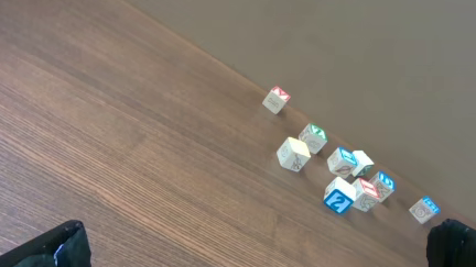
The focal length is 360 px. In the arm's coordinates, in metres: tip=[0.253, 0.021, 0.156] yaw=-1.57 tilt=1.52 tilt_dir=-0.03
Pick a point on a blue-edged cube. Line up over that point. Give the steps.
Blue-edged cube: at (342, 195)
Spot straight below the gripper: below the image
Offset right in the image ≈ 0.210 m
Offset up in the image ≈ 0.274 m
Image right, in the arm's axes = (cos(yaw), sin(yaw)) = (cos(-1.57), sin(-1.57)) = (0.001, -1.000)
Image up, in the arm's axes = (-sin(yaw), cos(yaw)) = (1.000, 0.001)
Move = offset right × image right + offset up × image up = 0.210 × (0.001, -1.000) + 0.274 × (1.000, 0.001) = (0.274, -0.210) m
New position = tip + move = (0.253, 0.021) + (0.274, -0.210) = (0.527, -0.189) m
Distance to move = √(0.274² + (-0.210)²) = 0.345 m
Lined up before moving (within 0.02 m)? 0.345 ≥ 0.02, so no
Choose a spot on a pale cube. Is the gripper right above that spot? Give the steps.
Pale cube: at (292, 154)
Spot straight below the gripper: below the image
Offset right in the image ≈ 0.138 m
Offset up in the image ≈ 0.310 m
Image right, in the arm's axes = (cos(yaw), sin(yaw)) = (cos(-1.57), sin(-1.57)) = (0.001, -1.000)
Image up, in the arm's axes = (-sin(yaw), cos(yaw)) = (1.000, 0.001)
Move = offset right × image right + offset up × image up = 0.138 × (0.001, -1.000) + 0.310 × (1.000, 0.001) = (0.310, -0.138) m
New position = tip + move = (0.253, 0.021) + (0.310, -0.138) = (0.563, -0.117) m
Distance to move = √(0.310² + (-0.138)²) = 0.339 m
Lined up (within 0.02 m)? 0.339 ≥ 0.02, so no
